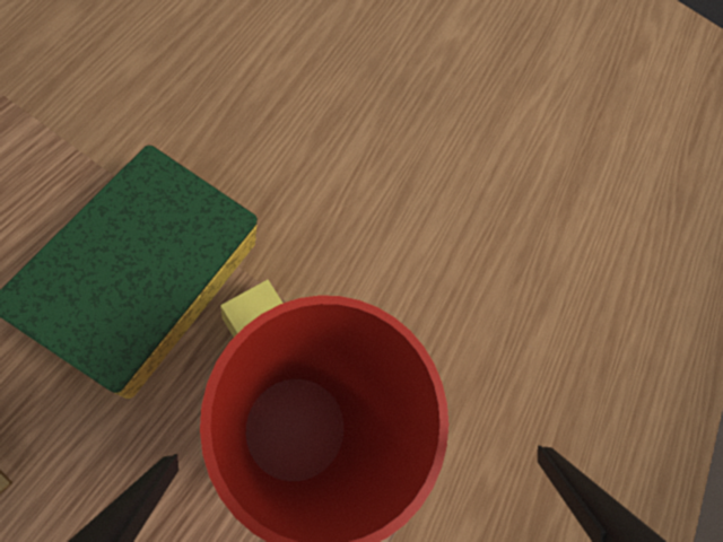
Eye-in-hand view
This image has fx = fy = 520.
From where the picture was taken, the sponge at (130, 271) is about 23.3 cm away.
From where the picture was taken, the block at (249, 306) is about 24.8 cm away.
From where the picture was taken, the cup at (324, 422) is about 26.0 cm away.
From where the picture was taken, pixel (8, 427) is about 23.3 cm away.
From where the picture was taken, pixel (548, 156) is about 35.4 cm away.
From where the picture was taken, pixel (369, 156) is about 32.2 cm away.
